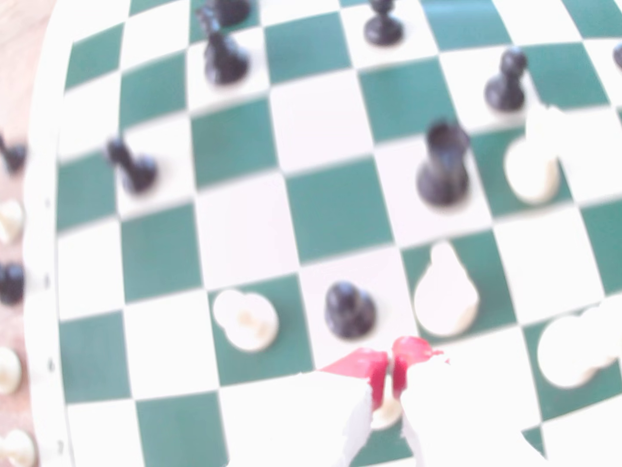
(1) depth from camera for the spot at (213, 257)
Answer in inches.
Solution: 7.5in
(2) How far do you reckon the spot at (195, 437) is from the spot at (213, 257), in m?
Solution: 0.067m
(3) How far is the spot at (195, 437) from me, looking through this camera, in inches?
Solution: 6.9in
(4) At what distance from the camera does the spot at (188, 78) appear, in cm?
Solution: 21.5cm
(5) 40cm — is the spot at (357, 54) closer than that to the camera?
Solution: Yes
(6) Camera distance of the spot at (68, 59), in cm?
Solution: 23.0cm
